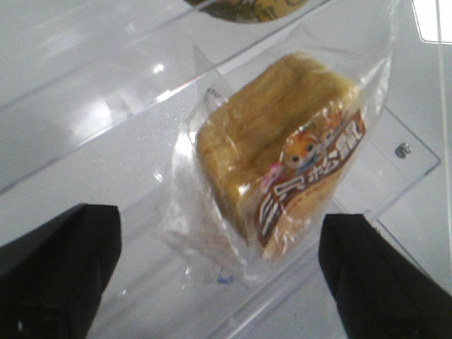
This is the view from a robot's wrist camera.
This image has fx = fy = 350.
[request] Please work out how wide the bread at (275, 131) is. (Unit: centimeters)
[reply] 6.9 cm
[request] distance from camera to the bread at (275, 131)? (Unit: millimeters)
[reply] 130 mm
